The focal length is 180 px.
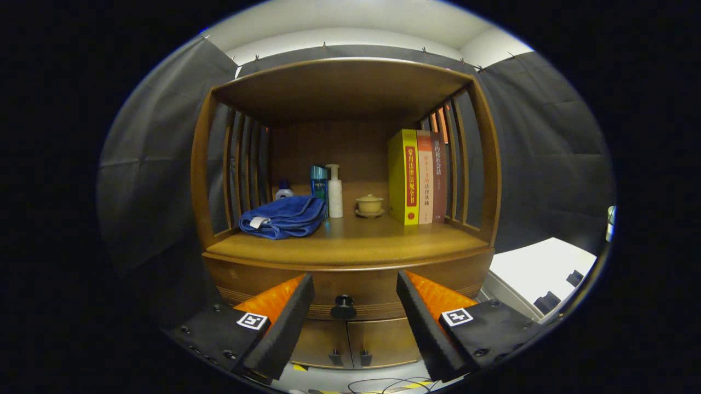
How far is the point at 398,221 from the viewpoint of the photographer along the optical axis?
1.692ft

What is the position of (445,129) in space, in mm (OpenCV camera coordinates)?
(280, -265, 461)

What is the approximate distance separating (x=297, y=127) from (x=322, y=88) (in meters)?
0.295

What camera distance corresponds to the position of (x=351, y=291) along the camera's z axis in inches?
10.41

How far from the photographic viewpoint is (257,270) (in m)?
0.258

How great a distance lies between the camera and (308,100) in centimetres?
41.8

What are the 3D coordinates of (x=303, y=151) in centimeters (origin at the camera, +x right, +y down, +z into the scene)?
(-19.5, -22.5, 62.6)

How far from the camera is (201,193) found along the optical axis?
272 mm

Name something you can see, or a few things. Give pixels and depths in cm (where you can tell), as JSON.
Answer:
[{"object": "drawer", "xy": [350, 284], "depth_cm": 26.2}, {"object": "small lidded cup", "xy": [369, 205], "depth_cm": 56.7}, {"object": "folded blue towel", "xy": [285, 215], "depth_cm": 39.1}, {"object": "tabletop", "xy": [350, 243], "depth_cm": 35.4}, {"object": "wooden cabinet", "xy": [199, 180]}]

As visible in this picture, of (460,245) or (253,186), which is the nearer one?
(460,245)

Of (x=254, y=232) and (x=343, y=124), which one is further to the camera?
(x=343, y=124)

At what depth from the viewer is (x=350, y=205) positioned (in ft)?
2.148

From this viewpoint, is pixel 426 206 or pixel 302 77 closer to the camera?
pixel 302 77

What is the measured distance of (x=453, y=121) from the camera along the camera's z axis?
0.417 metres

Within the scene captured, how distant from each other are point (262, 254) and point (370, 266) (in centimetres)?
19.9

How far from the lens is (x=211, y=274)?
261mm

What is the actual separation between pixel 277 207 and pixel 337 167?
0.277 metres

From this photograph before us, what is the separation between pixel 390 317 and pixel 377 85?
0.591 m
